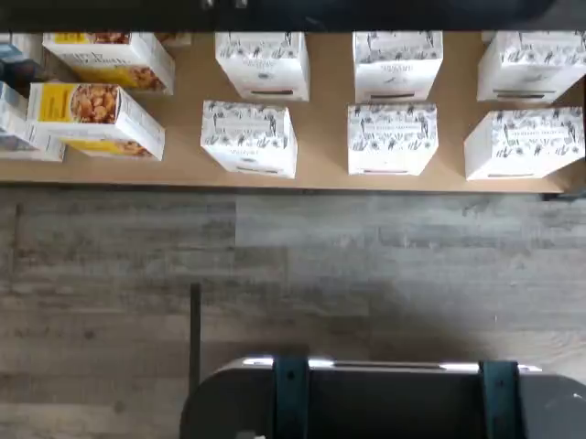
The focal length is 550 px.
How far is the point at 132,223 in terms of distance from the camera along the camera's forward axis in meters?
1.040

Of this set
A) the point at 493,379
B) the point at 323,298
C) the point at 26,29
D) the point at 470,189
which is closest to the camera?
the point at 26,29

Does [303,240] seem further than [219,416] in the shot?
Yes

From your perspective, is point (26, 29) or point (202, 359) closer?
point (26, 29)

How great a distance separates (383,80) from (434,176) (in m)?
0.191

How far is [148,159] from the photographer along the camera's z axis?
977 millimetres

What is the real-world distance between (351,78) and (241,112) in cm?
26.5

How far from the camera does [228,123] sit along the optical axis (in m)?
0.783

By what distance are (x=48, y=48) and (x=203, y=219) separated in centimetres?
37.5

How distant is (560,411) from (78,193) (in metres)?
0.878

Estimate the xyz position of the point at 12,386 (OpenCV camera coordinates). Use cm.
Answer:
(-53.5, 29.1, 103.0)

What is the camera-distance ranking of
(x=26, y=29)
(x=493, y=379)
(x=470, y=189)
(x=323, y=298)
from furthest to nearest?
(x=323, y=298), (x=470, y=189), (x=493, y=379), (x=26, y=29)

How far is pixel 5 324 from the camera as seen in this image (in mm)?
1042

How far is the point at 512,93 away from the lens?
879 mm

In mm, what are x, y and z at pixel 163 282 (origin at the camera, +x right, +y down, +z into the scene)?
(-254, 97, 1024)

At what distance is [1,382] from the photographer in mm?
1033

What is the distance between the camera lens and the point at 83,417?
3.324ft

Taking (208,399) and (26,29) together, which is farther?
(208,399)

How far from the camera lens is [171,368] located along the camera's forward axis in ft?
3.306

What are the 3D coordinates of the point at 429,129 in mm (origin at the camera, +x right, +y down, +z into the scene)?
(176, -136, 752)

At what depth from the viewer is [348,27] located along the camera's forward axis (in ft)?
1.166

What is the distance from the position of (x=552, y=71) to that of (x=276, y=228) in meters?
0.511

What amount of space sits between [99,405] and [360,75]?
0.739 meters
